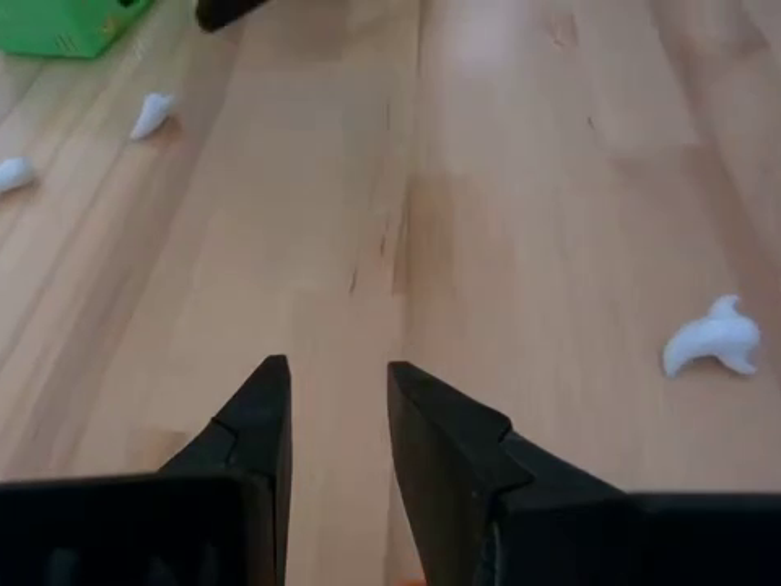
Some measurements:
the white ghost at (x=723, y=334) from gripper fingertips:
6 inches
the green basket at (x=28, y=26) sideways correction:
Left 8 inches
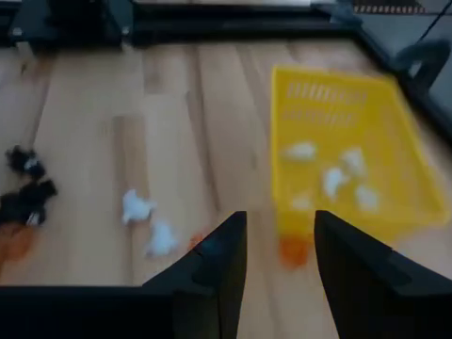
the small white ghost at (x=137, y=207) from gripper fingertips:
6 inches
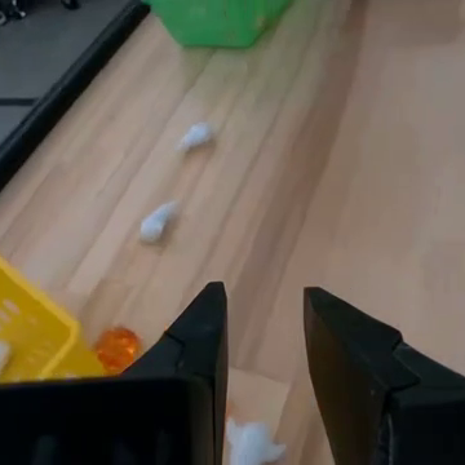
the green basket at (x=208, y=23) from gripper fingertips:
13 inches
